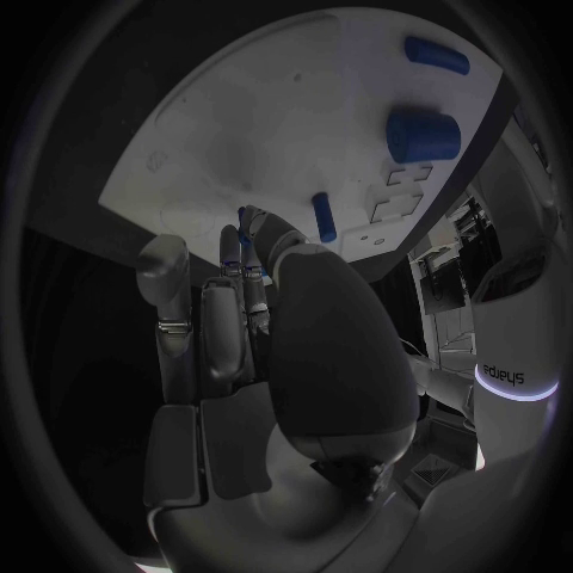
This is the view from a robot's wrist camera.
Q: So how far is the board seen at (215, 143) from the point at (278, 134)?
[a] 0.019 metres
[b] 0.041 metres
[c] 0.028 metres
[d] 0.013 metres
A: b
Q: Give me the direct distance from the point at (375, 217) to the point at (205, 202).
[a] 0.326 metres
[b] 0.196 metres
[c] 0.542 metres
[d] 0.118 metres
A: b
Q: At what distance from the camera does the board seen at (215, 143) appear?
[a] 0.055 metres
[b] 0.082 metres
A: b
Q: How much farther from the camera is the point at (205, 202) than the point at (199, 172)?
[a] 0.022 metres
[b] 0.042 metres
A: b
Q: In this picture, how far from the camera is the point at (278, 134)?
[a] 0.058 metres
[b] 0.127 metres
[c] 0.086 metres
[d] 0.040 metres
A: c
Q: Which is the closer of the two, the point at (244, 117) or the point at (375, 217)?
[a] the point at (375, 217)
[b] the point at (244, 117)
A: b
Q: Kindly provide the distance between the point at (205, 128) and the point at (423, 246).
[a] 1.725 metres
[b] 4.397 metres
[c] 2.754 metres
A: a
